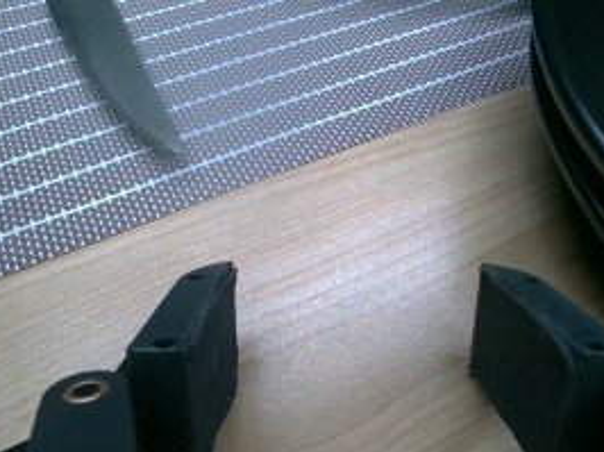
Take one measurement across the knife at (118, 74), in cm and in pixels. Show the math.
True size: about 1.7 cm
Edges: (95, 86), (142, 63)
Size in the image = sqrt((142 - 95)^2 + (86 - 63)^2) = 52 px
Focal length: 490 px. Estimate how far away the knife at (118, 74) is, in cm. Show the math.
Depth = focal length * true size / size in the image = 490 * 1.7 / 52 = 16.0 cm
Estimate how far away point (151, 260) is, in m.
0.122
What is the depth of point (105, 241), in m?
0.124
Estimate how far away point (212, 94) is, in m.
0.152
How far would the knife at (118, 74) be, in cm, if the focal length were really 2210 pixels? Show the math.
Depth = focal length * true size / size in the image = 2210 * 1.7 / 52 = 72.2 cm
